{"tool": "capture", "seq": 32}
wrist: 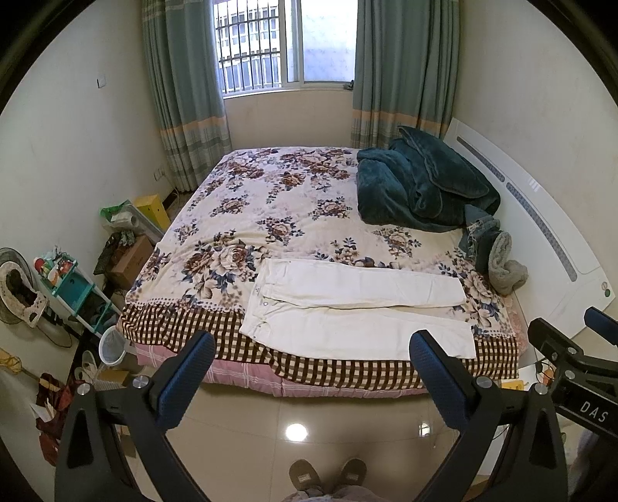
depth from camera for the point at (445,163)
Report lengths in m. 1.03 meters
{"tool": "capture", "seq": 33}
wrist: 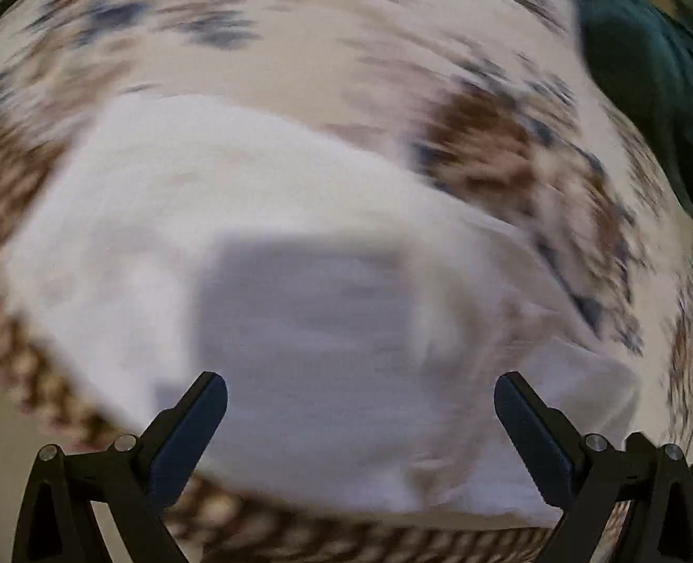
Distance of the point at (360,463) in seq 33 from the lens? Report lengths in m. 0.19 meters
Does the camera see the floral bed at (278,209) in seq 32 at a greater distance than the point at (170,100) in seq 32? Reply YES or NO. NO
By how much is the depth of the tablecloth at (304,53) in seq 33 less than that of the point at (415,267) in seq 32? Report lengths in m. 0.74 meters
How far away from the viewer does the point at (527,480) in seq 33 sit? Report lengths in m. 0.21 meters
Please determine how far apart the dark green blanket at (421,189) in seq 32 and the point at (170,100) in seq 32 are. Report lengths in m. 2.21 meters
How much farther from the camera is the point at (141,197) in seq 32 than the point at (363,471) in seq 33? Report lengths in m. 1.56 meters
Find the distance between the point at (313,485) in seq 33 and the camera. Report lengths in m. 0.18 meters
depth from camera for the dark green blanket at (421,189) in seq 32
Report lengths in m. 1.04 meters
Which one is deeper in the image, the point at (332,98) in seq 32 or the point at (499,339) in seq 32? the point at (332,98) in seq 32
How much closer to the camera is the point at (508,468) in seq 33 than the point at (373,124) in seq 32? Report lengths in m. 1.51 meters
